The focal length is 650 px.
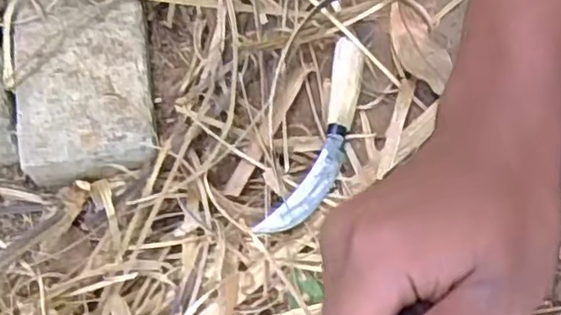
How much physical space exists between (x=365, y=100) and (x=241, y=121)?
0.377ft

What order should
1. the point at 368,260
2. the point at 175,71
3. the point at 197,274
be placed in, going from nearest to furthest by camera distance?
the point at 368,260 < the point at 197,274 < the point at 175,71

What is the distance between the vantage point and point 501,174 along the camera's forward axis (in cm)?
22.6

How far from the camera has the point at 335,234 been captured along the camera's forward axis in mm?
227

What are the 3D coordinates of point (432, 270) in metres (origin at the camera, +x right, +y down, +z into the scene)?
(0.050, 0.037, 0.211)

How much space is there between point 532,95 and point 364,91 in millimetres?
352

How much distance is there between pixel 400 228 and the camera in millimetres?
210

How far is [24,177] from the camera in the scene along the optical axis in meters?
0.565

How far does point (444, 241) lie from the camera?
0.689 feet

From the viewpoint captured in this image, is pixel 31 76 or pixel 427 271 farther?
pixel 31 76

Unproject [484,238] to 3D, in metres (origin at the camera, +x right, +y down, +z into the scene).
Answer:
(0.067, 0.027, 0.212)

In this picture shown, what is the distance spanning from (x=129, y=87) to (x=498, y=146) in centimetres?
38.3

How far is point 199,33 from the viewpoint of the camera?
1.992 ft

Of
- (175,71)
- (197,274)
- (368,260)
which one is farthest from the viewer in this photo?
(175,71)

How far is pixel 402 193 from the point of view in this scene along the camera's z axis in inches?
8.78

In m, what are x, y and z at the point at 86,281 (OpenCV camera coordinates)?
(-0.145, 0.094, 0.497)

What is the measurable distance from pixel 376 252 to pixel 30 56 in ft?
1.466

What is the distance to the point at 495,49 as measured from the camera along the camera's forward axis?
0.892 ft

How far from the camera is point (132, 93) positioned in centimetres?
55.4

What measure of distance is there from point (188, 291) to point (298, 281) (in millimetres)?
93

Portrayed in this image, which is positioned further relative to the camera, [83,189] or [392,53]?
[392,53]

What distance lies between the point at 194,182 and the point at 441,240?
0.357 metres
